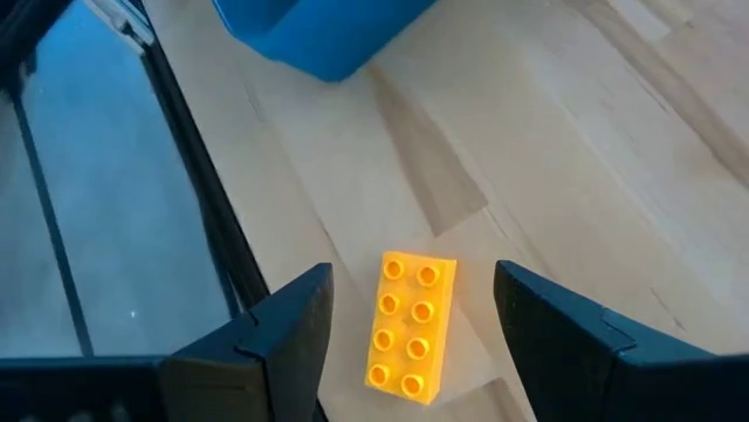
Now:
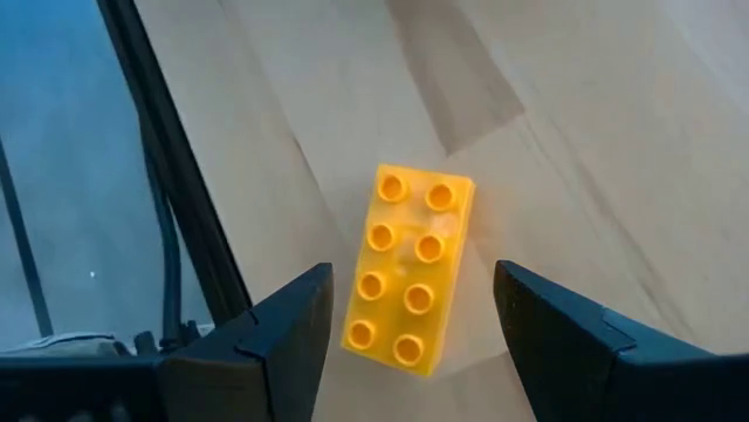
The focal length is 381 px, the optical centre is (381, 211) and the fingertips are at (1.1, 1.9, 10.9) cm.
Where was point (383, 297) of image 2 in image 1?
[392, 347]
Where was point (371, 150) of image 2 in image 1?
[379, 235]
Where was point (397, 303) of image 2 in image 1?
[402, 351]
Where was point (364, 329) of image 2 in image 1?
[380, 371]
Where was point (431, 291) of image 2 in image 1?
[426, 343]
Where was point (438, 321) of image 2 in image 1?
[432, 364]
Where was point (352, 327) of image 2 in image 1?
[372, 370]
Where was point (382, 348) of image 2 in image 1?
[393, 384]
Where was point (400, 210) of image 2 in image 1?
[400, 285]
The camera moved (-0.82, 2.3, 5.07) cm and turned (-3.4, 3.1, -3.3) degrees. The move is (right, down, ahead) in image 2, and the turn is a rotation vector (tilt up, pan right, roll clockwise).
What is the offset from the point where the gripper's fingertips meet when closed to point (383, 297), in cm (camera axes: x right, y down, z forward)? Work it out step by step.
In image 1: (392, 347)
Lens distortion: small
Corrected for the turn = (392, 347) rotated by (3.4, -3.1, 3.3) degrees = (364, 322)
Disparity in y = 322 - 297 = 25 px
Pixels from centre = 322 - 211 = 111 px
Depth = (focal length * move down - pixels from centre * move ahead) / disparity = (381 * 2.3 - 111 * 5.07) / 25 = (876.3 - 562.77) / 25 = 313.53 / 25 = 12.5 cm
Right of the camera = (x - centre x) * depth / focal length = (383 - 381) * 12.5 / 381 = 0.1 cm
Down from the camera = (y - centre y) * depth / focal length = (297 - 211) * 12.5 / 381 = 2.8 cm
From the fingertips = (right, down, depth) - fingertips = (0.1, 2.8, 12.5) - (1.1, 1.9, 10.9) = (-1.0, 0.9, 1.6) cm
Between the fingers? maybe
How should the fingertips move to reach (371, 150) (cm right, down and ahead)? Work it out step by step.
In image 1: (379, 235)
Lens distortion: small
Corrected for the turn = (379, 235) rotated by (3.4, -3.1, 3.3) degrees = (358, 212)
Disparity in y = 212 - 150 = 62 px
Pixels from centre = 212 - 211 = 1 px
Depth = (focal length * move down - pixels from centre * move ahead) / disparity = (381 * 2.3 - 1 * 5.07) / 62 = (876.3 - 5.07) / 62 = 871.23 / 62 = 14.1 cm
Right of the camera = (x - centre x) * depth / focal length = (371 - 381) * 14.1 / 381 = -0.4 cm
Down from the camera = (y - centre y) * depth / focal length = (150 - 211) * 14.1 / 381 = -2.3 cm
From the fingertips = (right, down, depth) - fingertips = (-0.4, -2.3, 14.1) - (1.1, 1.9, 10.9) = (-1.5, -4.2, 3.2) cm
Between the fingers? no
